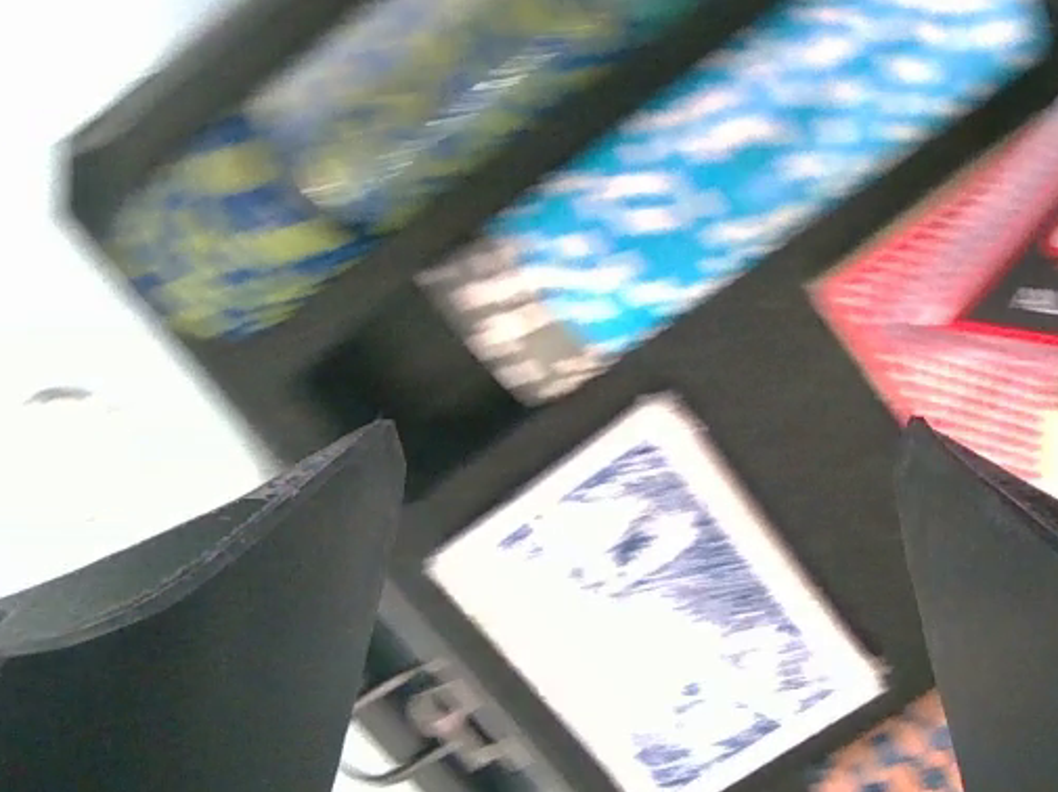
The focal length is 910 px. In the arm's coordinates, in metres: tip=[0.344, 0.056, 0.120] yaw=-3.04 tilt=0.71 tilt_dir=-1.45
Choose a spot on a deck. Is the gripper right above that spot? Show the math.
Deck: at (663, 606)
Going straight down, the gripper lands at: (649, 373)
Offset right in the image ≈ 0.004 m
Offset up in the image ≈ -0.055 m
Image right, in the arm's axes = (cos(yaw), sin(yaw)) = (cos(-3.04), sin(-3.04)) = (-0.995, -0.101)
Image up, in the arm's axes = (-sin(yaw), cos(yaw)) = (0.101, -0.995)
Move = offset right × image right + offset up × image up = 0.004 × (-0.995, -0.101) + (-0.055) × (0.101, -0.995) = (-0.010, 0.054) m
Target = tip + move = (0.344, 0.056) + (-0.010, 0.054) = (0.334, 0.110) m
Length of the move = √((-0.010)² + 0.054²) = 0.055 m
Lined up (within 0.02 m)? 0.055 ≥ 0.02, so no
